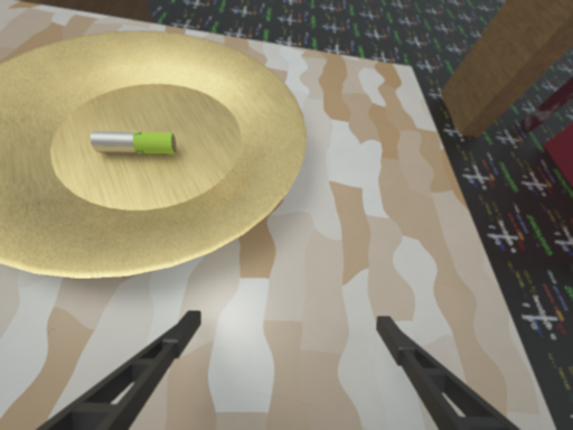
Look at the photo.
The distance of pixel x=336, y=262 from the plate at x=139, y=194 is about 13.5 centimeters.
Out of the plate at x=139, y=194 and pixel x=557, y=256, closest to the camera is the plate at x=139, y=194.
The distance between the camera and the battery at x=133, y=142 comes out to 16.9 centimeters.
